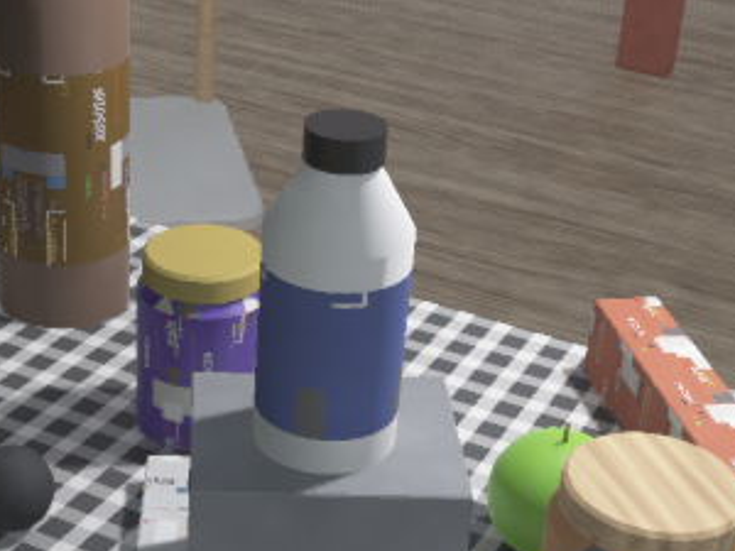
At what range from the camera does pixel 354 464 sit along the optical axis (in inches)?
23.22

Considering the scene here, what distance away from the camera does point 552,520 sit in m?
0.61

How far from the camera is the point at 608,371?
835mm

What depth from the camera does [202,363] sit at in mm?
739

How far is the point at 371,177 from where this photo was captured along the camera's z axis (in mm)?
553

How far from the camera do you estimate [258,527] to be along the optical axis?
582mm
